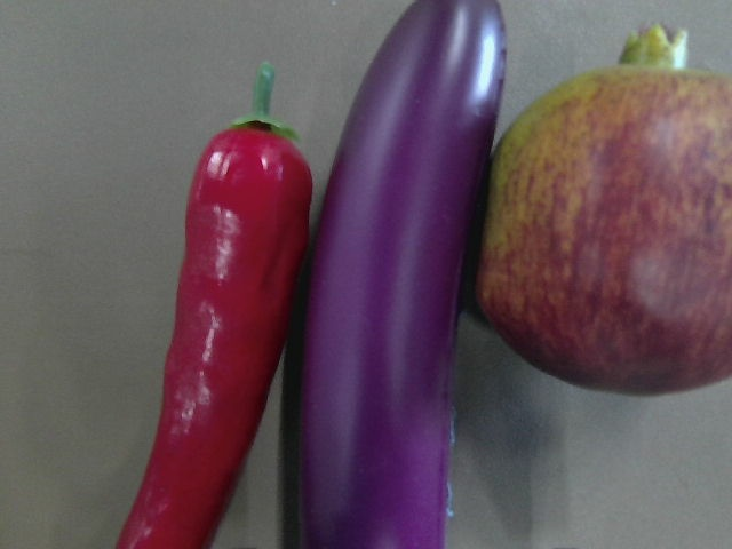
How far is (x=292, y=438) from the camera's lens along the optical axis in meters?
0.166

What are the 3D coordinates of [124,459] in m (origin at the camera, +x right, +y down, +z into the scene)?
(-0.077, 0.057, 0.168)

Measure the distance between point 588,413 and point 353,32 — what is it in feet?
0.475

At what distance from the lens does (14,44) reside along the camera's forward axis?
182mm

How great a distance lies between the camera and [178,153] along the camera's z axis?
177 millimetres

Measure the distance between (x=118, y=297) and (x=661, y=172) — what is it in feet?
0.514

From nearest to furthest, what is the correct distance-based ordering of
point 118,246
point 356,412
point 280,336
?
point 356,412 < point 280,336 < point 118,246

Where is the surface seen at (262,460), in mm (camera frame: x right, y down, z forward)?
(-32, 57, 165)

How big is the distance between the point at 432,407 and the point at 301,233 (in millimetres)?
59

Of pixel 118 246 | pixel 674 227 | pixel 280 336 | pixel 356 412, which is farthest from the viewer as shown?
pixel 118 246

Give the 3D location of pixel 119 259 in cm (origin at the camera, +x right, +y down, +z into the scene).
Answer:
(-8.1, -0.6, 17.4)

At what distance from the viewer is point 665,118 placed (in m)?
0.100

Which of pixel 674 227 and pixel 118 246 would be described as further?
pixel 118 246

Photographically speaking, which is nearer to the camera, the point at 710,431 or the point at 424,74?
the point at 424,74

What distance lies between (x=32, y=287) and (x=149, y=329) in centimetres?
4.2

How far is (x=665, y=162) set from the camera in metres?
0.098

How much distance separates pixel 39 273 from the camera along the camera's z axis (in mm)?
175

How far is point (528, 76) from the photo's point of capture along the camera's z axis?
17.5 centimetres

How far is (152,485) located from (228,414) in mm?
28

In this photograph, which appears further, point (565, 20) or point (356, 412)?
point (565, 20)

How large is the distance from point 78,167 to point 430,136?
0.398ft

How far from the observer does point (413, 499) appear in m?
0.130

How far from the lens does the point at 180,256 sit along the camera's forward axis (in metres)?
0.173
